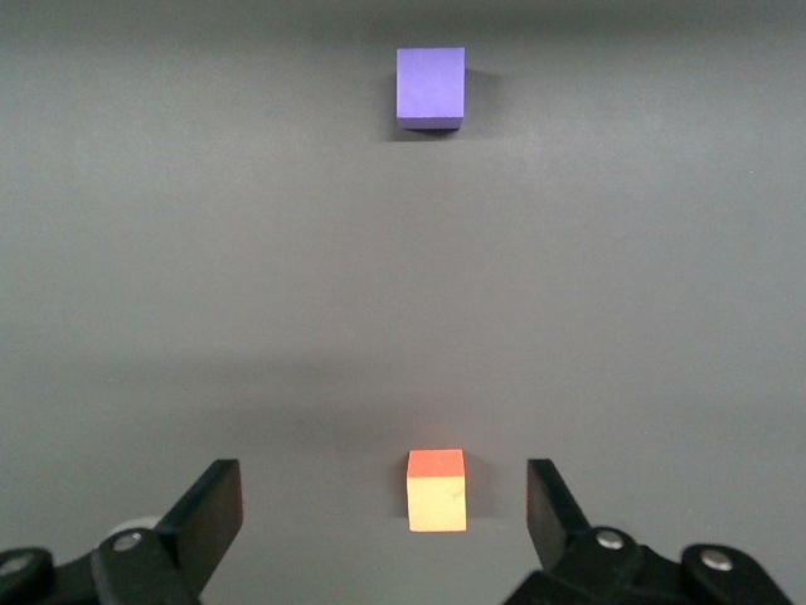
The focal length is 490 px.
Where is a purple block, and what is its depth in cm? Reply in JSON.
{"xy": [431, 87], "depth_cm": 45.0}
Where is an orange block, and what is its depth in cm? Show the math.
Pixel: (436, 492)
Opposite edges: (436, 450), (436, 531)
Size in pixels = 531 - 450 = 81 px
True size ≈ 8.3 cm
Depth = focal length · true size / size in pixels = 490 · 8.3 / 81 = 50.2 cm
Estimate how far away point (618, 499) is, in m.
0.552
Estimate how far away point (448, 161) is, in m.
0.503
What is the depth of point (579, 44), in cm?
47.7
